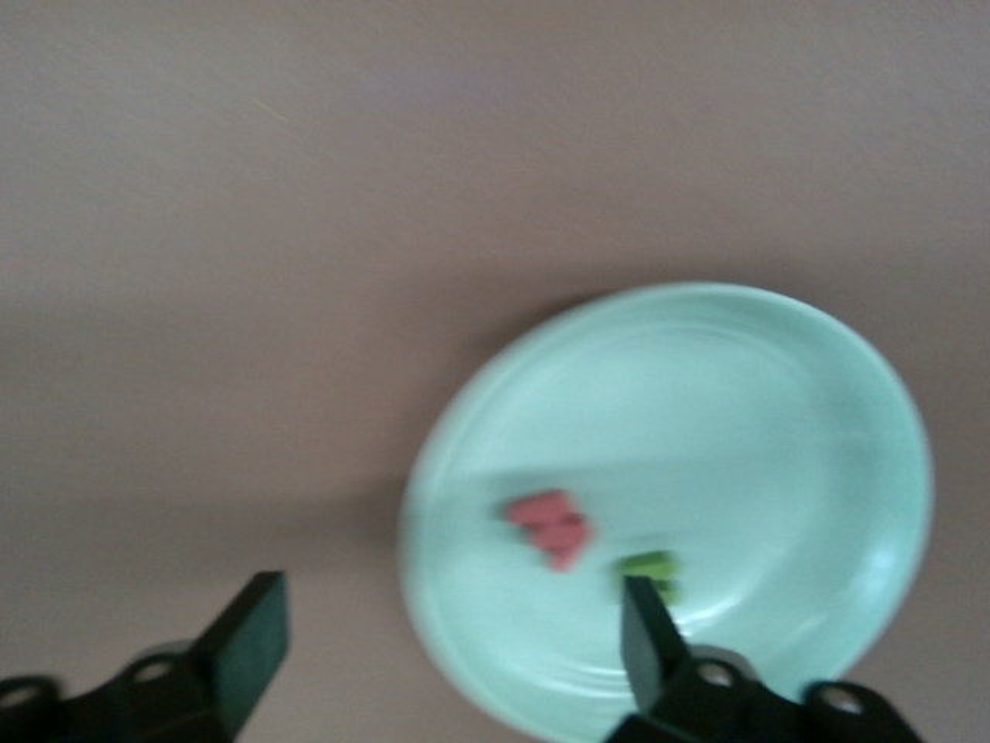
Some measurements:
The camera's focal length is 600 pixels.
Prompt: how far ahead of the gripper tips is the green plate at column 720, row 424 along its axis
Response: 7.7 cm

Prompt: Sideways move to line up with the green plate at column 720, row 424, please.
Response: 10.0 cm right

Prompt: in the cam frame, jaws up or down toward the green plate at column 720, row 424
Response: up

